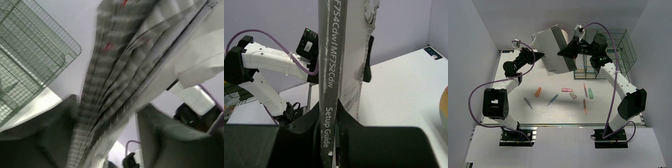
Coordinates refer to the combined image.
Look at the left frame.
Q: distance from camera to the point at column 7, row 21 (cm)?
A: That's 77.4cm.
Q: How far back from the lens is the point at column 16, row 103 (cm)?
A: That's 60.8cm.
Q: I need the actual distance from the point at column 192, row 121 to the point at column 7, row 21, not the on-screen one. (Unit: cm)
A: Somewhere around 81.2cm.
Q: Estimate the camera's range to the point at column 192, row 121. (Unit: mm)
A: 554mm from the camera.
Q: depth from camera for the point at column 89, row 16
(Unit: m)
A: I'd say 0.790m.
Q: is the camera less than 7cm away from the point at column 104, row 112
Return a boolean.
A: False
